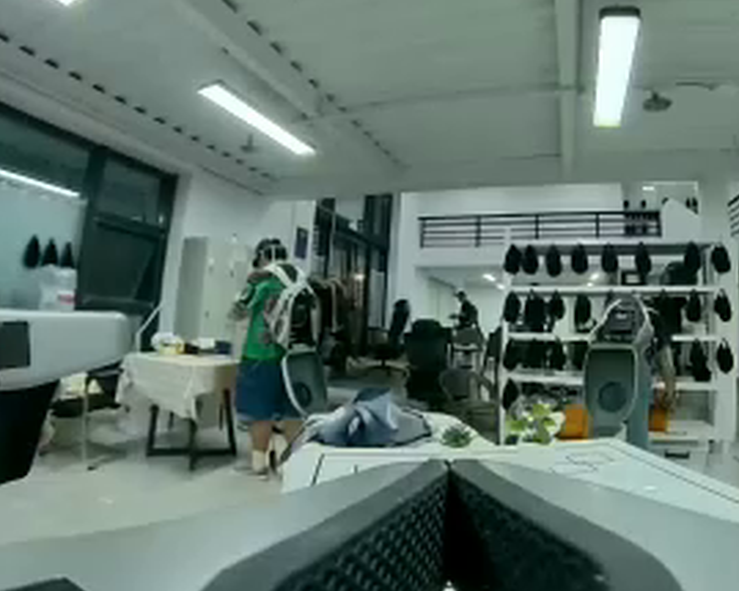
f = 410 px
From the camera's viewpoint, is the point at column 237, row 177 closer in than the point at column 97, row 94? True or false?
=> false
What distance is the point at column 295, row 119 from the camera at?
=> From the viewpoint of this photo, the point at column 295, row 119 is 3.58m away.
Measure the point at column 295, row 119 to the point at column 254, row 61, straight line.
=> The point at column 295, row 119 and the point at column 254, row 61 are 1.04m apart.
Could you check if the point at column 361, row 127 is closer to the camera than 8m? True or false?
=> true
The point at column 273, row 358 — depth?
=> The point at column 273, row 358 appears at a camera distance of 2.46m.
